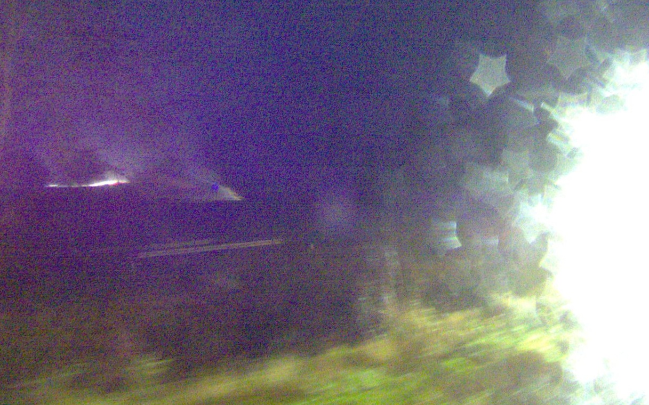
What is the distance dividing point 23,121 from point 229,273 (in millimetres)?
14940

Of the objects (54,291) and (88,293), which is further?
(88,293)

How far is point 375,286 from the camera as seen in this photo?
20194 mm

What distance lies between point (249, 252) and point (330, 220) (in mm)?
34454

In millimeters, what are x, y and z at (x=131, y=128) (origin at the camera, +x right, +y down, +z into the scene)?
(-9001, -3377, 26132)

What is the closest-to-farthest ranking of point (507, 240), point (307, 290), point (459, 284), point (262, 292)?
point (459, 284), point (507, 240), point (307, 290), point (262, 292)

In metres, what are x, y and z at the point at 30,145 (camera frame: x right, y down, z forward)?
(-11.43, -2.17, 22.20)

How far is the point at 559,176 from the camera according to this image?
4431 centimetres

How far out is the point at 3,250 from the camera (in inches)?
882

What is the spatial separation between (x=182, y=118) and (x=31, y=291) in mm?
9249

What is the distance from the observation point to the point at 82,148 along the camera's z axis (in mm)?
20763

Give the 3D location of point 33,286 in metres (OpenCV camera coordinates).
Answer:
(-11.25, 3.16, 22.24)

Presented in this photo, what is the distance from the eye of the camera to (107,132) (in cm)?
2487

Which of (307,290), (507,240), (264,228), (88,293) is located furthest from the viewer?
(264,228)

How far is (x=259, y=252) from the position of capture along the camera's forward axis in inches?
1439

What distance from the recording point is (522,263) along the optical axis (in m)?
14.9

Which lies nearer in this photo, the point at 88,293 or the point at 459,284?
the point at 459,284

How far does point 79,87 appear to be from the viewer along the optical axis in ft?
76.6

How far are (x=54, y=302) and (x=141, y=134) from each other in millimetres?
7720

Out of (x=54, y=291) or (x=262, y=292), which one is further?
(x=262, y=292)

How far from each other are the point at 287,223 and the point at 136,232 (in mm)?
17472

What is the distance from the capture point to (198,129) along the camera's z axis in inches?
971

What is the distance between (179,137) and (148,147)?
1.38 meters
